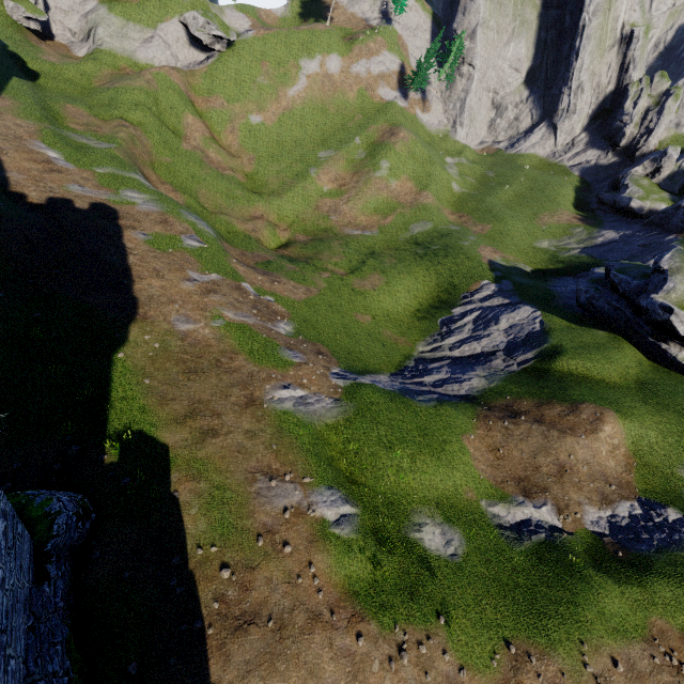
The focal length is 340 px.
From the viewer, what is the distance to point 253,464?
15.7 meters

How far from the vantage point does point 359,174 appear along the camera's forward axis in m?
51.6

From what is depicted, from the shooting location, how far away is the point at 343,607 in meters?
12.5

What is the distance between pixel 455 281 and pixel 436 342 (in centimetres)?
1007

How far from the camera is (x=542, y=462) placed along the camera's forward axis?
20.9 metres

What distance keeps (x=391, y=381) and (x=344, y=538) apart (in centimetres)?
1384

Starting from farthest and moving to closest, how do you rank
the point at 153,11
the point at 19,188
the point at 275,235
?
the point at 153,11 > the point at 275,235 > the point at 19,188

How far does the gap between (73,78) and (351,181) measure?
118 ft

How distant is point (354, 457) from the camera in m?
18.9

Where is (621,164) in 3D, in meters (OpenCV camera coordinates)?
(47.35, -30.15, 57.94)

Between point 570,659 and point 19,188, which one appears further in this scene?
point 19,188

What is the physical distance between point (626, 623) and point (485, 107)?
7862 cm

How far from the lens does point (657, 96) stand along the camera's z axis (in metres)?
56.2

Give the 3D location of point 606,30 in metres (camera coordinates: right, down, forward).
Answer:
(44.57, -52.49, 57.62)

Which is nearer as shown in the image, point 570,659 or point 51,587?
point 51,587

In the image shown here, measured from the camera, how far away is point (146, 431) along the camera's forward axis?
49.9 feet

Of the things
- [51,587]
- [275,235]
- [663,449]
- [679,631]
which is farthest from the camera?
[275,235]

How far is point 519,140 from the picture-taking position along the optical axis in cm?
6425

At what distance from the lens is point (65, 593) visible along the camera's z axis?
31.7ft

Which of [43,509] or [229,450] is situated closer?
[43,509]

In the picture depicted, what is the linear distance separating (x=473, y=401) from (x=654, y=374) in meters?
14.5

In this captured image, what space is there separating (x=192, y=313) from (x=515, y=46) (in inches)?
3071

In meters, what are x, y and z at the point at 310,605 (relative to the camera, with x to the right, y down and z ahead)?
(-1.12, 9.36, 12.16)
